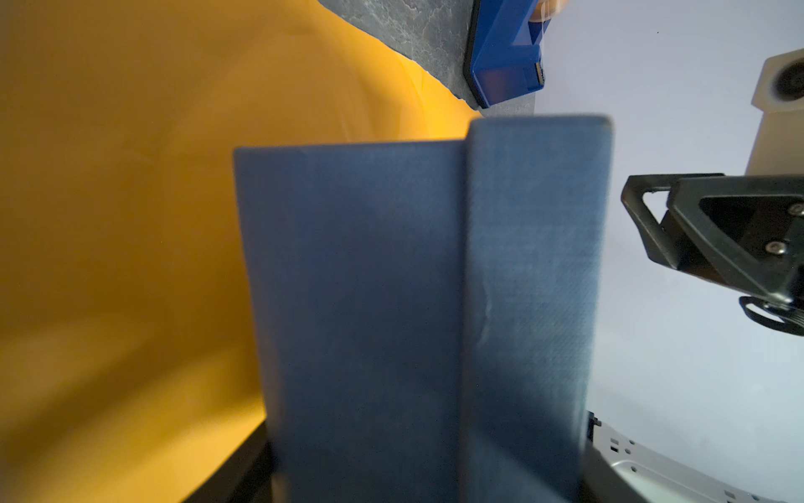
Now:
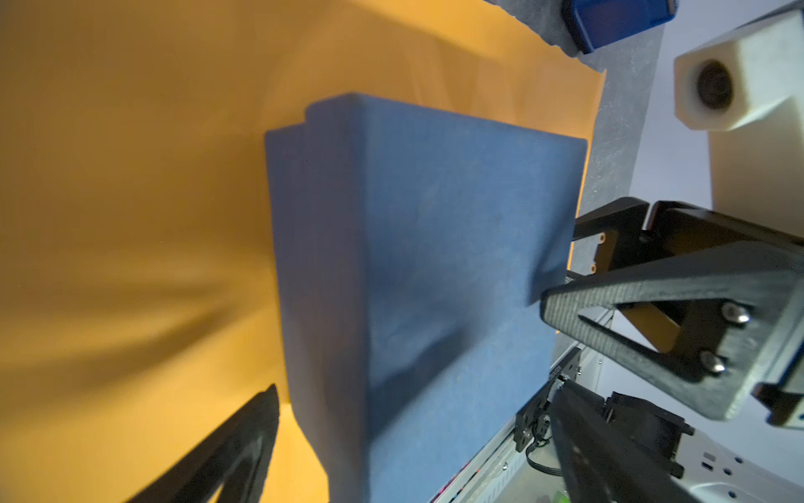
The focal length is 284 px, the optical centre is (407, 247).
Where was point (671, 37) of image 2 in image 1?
[540, 102]
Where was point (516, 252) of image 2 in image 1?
moved
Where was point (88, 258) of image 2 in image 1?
out of view
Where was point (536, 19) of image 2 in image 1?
[444, 76]
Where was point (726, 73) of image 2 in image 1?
moved
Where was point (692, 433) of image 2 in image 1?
[600, 424]
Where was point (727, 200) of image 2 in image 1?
moved
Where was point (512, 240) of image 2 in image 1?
moved
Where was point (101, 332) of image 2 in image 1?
out of view
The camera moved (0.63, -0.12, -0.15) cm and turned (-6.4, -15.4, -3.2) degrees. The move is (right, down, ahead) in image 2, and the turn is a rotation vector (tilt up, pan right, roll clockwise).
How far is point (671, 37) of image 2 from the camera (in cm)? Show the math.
Match in image 1: (540, 102)
Lens distortion: small, but non-square pixels can throw off triangulation
Depth ≈ 43.8 cm
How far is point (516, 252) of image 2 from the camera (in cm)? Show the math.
Match in image 1: it moved, so can't triangulate
Depth ≈ 11.5 cm
